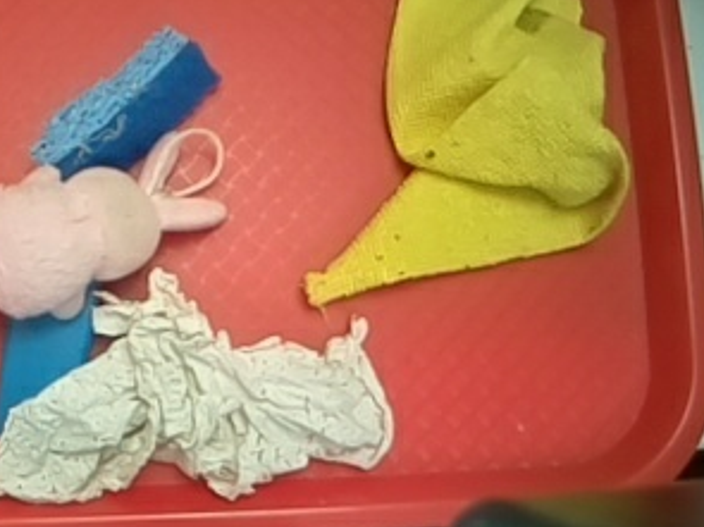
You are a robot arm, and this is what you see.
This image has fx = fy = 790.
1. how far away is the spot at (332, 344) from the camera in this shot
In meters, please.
0.29 m
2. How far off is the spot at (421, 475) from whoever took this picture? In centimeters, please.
29 cm
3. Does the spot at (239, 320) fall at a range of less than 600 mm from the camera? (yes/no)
yes
